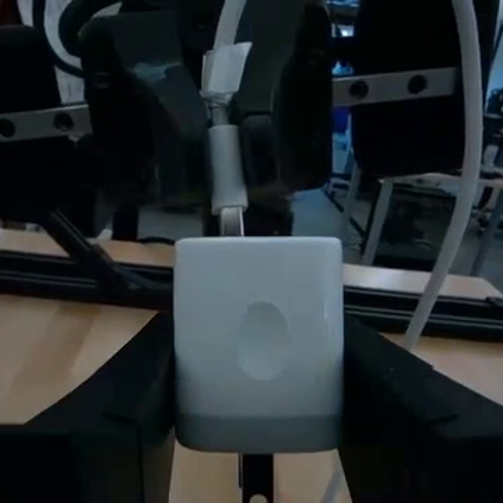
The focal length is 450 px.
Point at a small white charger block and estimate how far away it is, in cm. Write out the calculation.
Location: (256, 284)
Endpoints: (258, 238), (258, 453)
Size in pixels = 453 - 238 = 215 px
Physical size ≈ 4.1 cm
Depth = focal length * physical size / size in pixels = 450 * 4.1 / 215 = 8.6 cm
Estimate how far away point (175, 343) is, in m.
0.088
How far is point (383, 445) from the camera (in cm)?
7.6
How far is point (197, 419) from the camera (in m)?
0.085
